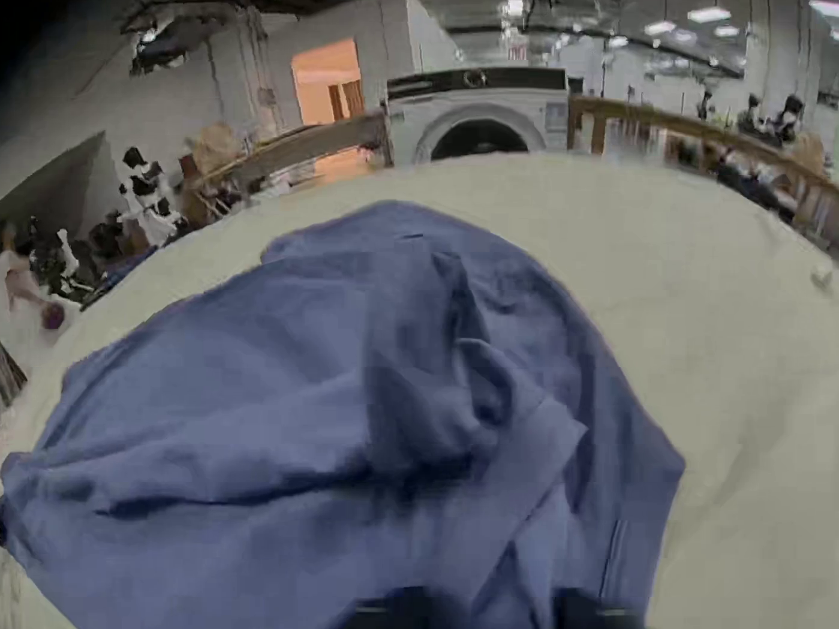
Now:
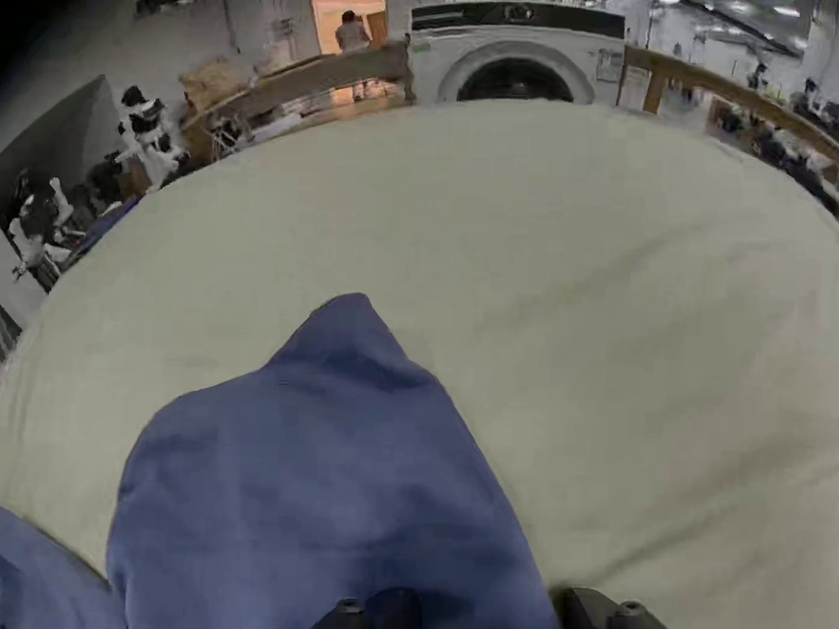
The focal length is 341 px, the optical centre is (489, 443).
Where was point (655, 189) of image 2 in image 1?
[574, 199]
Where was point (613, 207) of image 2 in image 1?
[539, 212]
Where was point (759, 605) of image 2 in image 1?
[658, 377]
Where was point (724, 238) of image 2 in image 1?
[624, 219]
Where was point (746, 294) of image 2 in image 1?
[635, 243]
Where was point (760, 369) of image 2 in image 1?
[641, 273]
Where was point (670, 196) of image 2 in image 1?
[586, 202]
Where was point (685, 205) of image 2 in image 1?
[597, 205]
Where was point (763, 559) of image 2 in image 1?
[653, 353]
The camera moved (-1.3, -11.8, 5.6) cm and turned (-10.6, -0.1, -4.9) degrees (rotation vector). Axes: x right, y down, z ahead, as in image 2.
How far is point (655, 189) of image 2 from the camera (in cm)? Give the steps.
In image 1: (574, 199)
Lens distortion: too large to triangulate
Depth by eye: about 21.7 cm
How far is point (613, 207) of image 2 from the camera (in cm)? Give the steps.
In image 1: (539, 212)
Lens distortion: too large to triangulate
Depth by eye: about 19.6 cm
